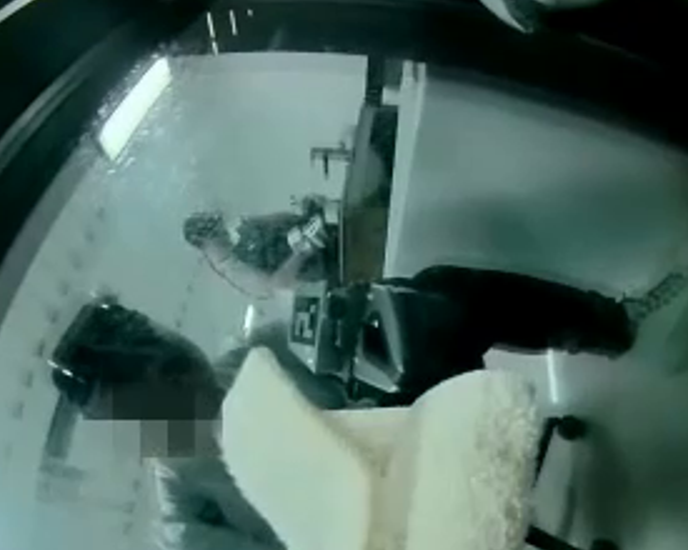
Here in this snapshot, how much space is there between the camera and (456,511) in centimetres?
6.5

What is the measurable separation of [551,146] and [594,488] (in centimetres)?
73.7

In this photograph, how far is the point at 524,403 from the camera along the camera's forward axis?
0.08 meters

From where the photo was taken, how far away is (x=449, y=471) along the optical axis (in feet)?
0.24

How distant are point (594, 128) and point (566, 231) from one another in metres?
0.17

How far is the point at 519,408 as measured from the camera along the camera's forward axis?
0.08m

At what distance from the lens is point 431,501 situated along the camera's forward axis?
69 millimetres

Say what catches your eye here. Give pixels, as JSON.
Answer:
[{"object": "glass", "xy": [36, 518]}]

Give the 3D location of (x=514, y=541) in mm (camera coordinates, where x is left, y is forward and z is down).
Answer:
(-35, 58, 52)

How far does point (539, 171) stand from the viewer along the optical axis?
48.5cm

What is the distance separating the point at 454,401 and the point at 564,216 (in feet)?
1.75

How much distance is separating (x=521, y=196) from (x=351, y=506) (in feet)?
1.75

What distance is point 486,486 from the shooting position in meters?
0.07

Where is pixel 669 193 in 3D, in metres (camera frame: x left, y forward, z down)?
(-0.429, 0.431, -0.144)

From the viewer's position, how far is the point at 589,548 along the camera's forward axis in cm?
60.1
